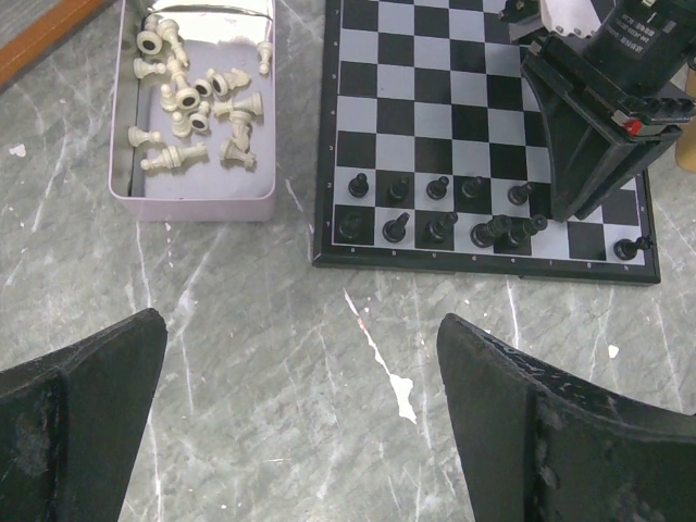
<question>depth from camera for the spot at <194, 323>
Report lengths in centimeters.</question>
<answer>34.7</answer>
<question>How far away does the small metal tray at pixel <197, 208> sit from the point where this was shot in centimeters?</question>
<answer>33.5</answer>
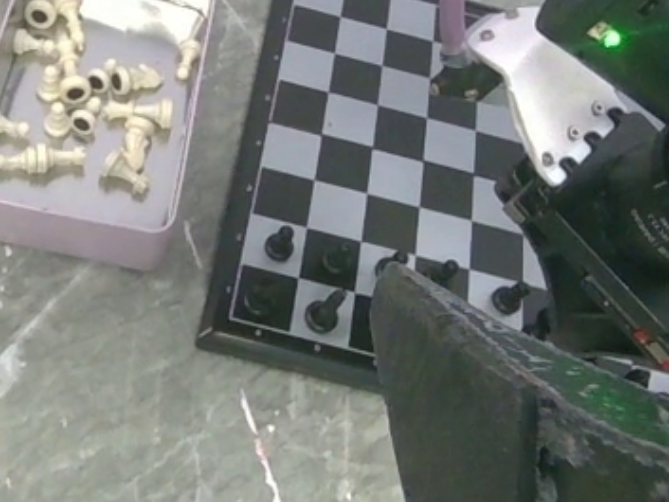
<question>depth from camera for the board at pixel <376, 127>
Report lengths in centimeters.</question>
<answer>50.9</answer>
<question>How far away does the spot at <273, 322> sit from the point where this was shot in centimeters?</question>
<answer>43.7</answer>
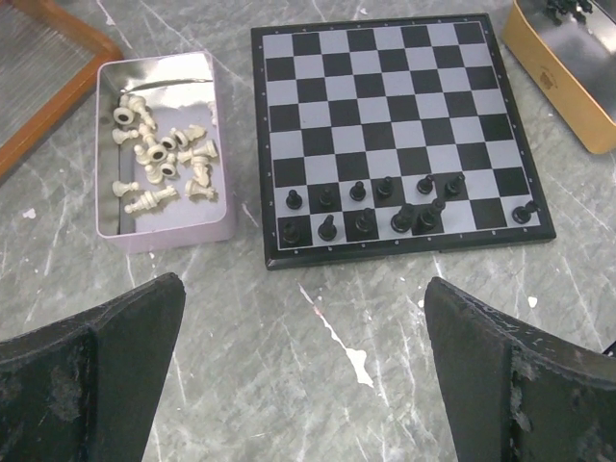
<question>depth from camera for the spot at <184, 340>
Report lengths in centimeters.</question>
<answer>38.1</answer>
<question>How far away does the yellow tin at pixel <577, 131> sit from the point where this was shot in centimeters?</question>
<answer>42.8</answer>
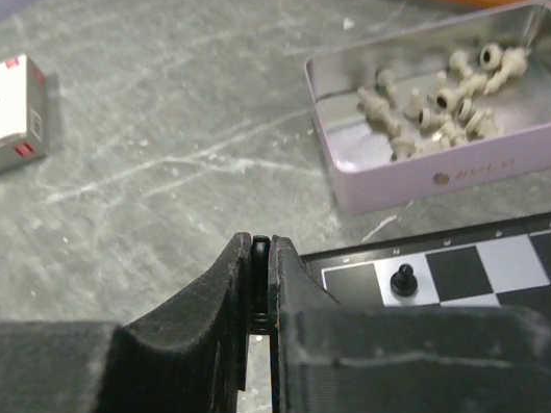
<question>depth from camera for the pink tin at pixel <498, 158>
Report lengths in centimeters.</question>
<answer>29.2</answer>
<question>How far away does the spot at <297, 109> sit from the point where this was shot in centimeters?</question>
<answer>38.0</answer>
